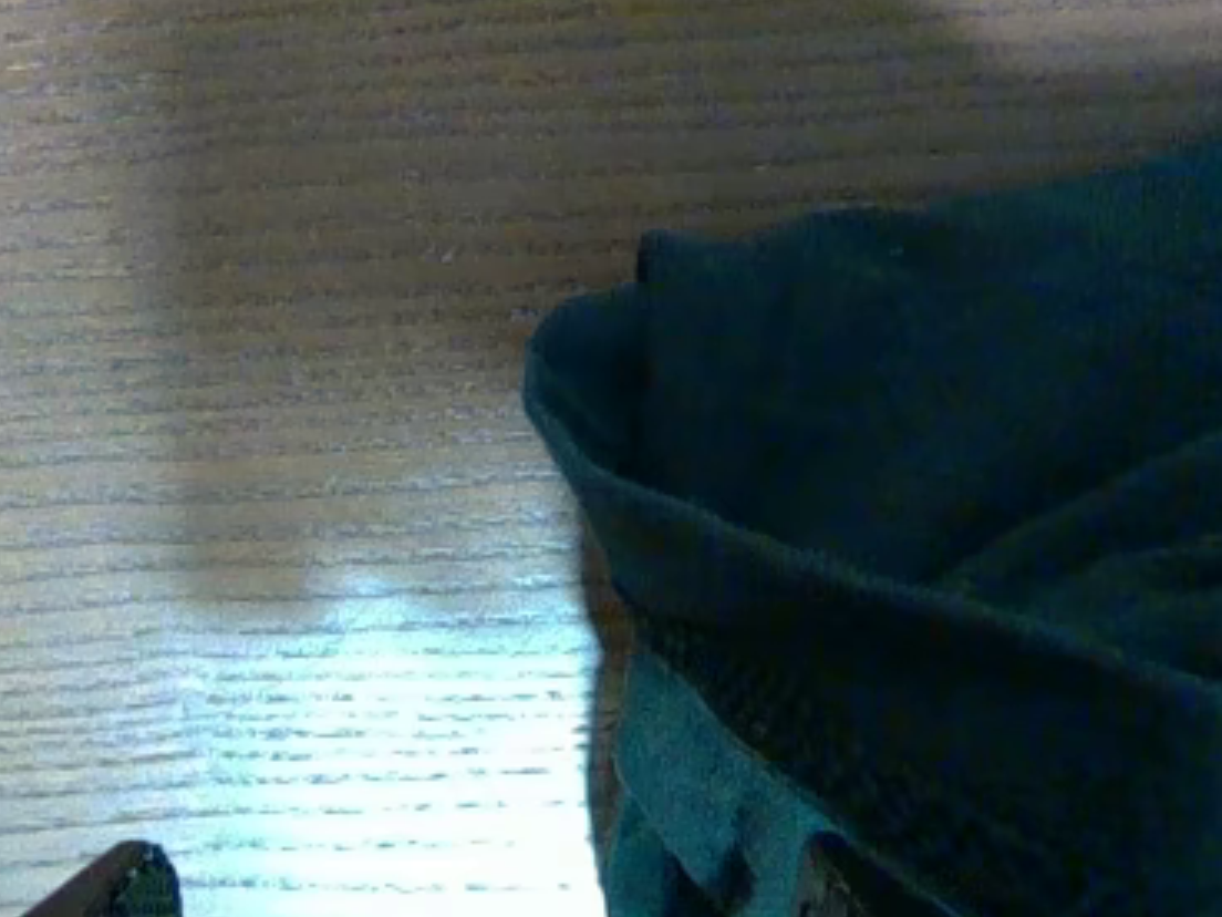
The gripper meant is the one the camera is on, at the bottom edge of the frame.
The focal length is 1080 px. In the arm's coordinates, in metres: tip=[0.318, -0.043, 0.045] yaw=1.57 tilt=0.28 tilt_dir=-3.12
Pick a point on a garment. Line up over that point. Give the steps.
Garment: pixel (1037, 456)
Spot straight below the gripper: (456, 679)
Error right in the picture ~ 0.075 m
Error up in the picture ~ 0.033 m
Picture right, in the arm's axes = (cos(yaw), sin(yaw)) = (cos(1.57), sin(1.57)) = (0.001, 1.000)
Picture up, in the arm's axes = (-sin(yaw), cos(yaw)) = (-1.000, 0.001)
Move = error right * picture right + error up * picture up = 0.075 * (0.001, 1.000) + 0.033 * (-1.000, 0.001) = (-0.033, 0.075) m
Goal = tip + move = (0.318, -0.043) + (-0.033, 0.075) = (0.285, 0.032) m
Length of the move = sqrt((-0.033)**2 + 0.075**2) = 0.082 m
Lined up already (within 0.02 m)? 0.082 >= 0.02, so no
